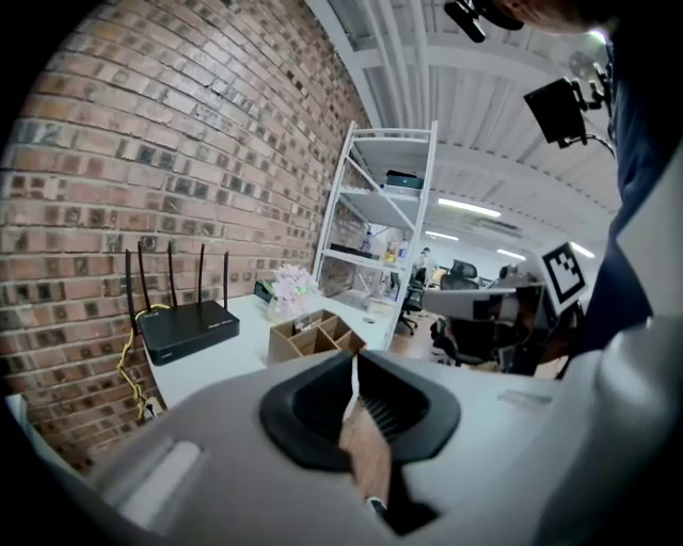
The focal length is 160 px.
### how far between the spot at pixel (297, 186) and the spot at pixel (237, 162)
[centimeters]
About 33.0 cm.

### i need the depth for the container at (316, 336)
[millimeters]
Approximately 360 mm.

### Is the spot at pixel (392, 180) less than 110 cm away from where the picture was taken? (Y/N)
Y

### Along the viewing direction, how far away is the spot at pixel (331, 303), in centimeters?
About 82.3 cm.

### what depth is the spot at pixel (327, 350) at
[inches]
Approximately 13.7 in.

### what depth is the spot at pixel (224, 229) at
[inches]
Depth: 19.2 in.

